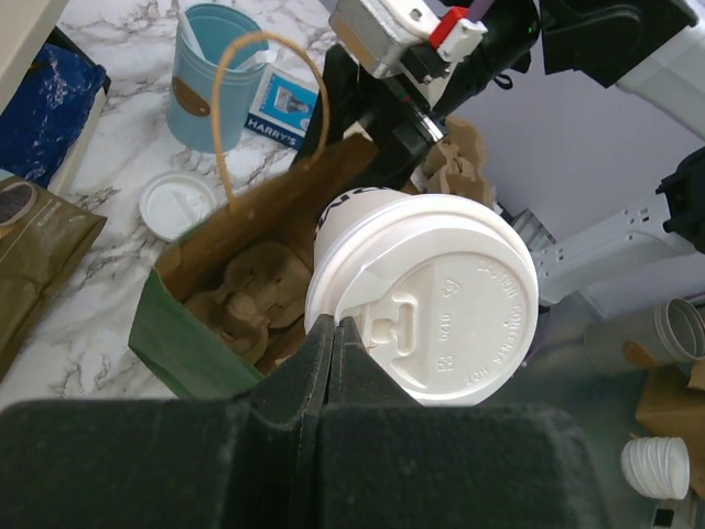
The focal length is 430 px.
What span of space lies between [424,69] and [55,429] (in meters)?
0.217

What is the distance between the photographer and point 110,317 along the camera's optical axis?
47.5 cm

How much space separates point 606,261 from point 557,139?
14.29 inches

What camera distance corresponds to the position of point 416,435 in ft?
0.105

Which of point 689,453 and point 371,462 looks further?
point 689,453

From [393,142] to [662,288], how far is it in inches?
29.50

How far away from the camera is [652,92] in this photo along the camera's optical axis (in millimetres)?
296

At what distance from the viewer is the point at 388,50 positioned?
207mm

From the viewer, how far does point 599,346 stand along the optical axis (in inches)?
31.09

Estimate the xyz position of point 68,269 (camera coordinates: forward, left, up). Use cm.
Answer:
(43.0, 28.9, 0.0)

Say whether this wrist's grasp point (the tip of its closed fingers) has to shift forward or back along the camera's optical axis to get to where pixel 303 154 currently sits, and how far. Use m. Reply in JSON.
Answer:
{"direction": "forward", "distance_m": 0.178}

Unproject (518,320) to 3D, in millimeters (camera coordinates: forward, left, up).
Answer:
(162, -61, -19)

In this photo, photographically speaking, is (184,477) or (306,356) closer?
(184,477)

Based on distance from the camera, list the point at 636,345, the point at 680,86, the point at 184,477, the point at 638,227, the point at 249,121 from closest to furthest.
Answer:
the point at 184,477 → the point at 680,86 → the point at 638,227 → the point at 249,121 → the point at 636,345

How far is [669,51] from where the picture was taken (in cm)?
26.9

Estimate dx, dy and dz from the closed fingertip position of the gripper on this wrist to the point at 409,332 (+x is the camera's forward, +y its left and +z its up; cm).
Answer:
(0.5, -2.6, -0.4)

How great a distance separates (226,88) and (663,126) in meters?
0.643

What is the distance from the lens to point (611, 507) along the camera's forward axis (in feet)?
2.263

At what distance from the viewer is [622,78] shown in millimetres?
289

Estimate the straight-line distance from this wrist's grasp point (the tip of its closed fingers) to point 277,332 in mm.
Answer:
369

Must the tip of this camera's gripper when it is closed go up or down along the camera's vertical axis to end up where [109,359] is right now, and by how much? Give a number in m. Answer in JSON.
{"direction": "down", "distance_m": 0.078}

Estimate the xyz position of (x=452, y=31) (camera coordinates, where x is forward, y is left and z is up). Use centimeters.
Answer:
(20.6, -4.7, 11.5)

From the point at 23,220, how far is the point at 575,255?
59.7 centimetres

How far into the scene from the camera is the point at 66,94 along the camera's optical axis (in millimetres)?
461

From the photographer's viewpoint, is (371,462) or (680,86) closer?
(371,462)

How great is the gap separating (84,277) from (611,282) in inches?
34.67

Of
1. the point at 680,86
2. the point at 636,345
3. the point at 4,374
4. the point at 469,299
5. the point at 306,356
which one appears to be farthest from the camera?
the point at 636,345
